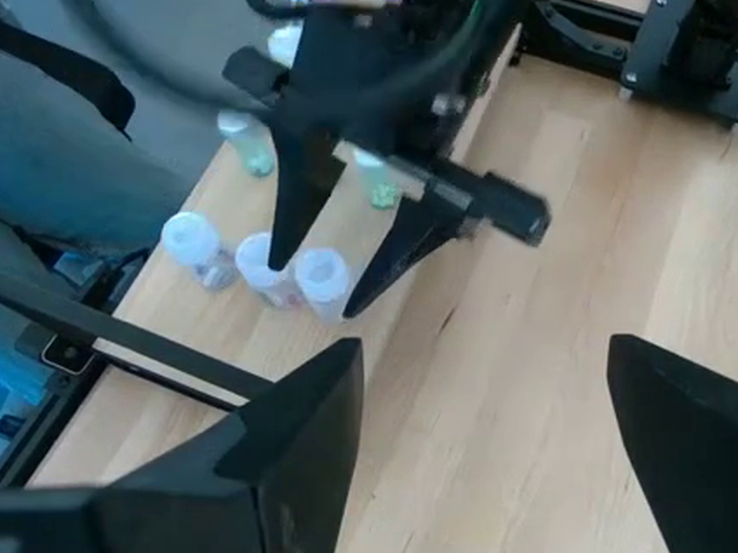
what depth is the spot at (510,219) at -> 24.3 cm
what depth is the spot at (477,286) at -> 45.4 cm
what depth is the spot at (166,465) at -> 6.4 cm
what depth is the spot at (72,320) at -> 29.0 cm
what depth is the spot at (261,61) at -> 28.8 cm
